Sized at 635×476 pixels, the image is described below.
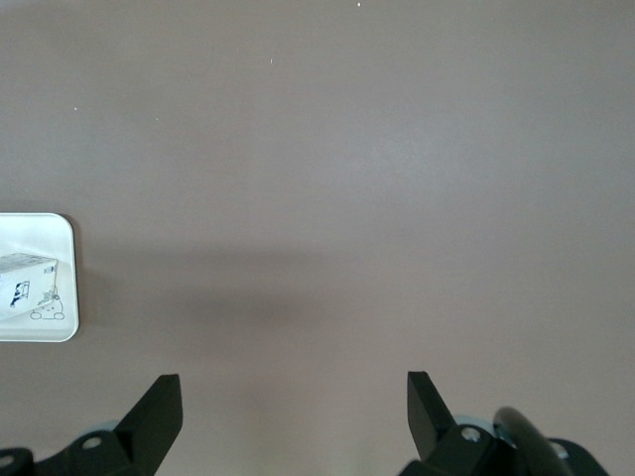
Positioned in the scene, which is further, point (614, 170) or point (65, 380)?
point (65, 380)

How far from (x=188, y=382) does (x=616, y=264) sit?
731mm

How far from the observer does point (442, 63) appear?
1.918ft

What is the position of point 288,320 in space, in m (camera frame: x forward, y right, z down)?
(0.638, -0.053, 0.135)

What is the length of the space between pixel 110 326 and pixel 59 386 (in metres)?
0.149

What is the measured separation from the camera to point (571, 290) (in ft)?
2.012

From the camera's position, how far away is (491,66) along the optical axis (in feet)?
1.909

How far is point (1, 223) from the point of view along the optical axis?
63.6cm

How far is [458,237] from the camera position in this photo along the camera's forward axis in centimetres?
61.2

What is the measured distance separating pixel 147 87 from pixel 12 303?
38.5 cm

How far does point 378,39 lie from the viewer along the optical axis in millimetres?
585

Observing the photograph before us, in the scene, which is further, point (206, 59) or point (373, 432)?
point (373, 432)

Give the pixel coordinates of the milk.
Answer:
(31,279)

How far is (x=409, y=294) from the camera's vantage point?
62.5cm

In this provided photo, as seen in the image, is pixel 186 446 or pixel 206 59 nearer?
pixel 206 59

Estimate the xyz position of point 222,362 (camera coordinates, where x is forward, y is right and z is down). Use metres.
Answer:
(0.650, -0.165, 0.209)

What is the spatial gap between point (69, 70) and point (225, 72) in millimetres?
253

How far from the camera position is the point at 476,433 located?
0.105m
